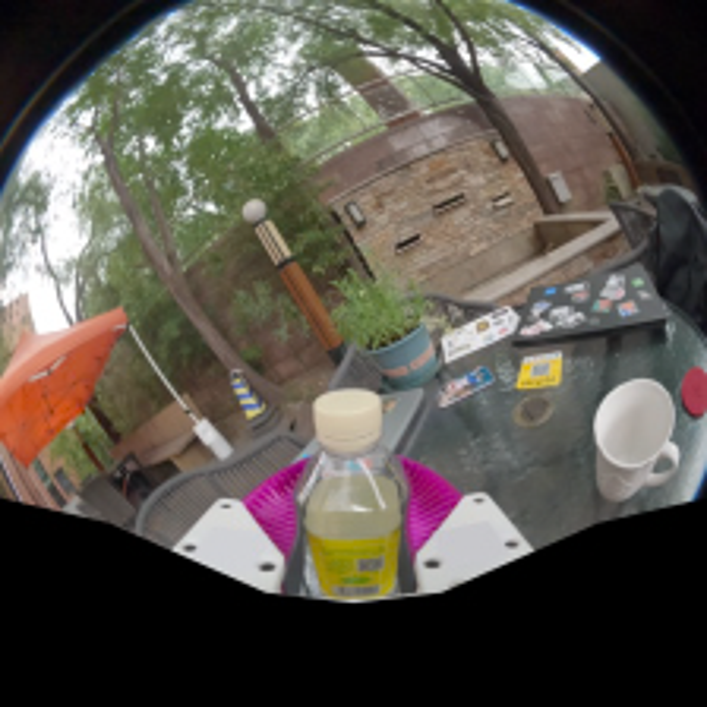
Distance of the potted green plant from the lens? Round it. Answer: 0.6 meters
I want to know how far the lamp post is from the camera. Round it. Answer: 2.4 meters
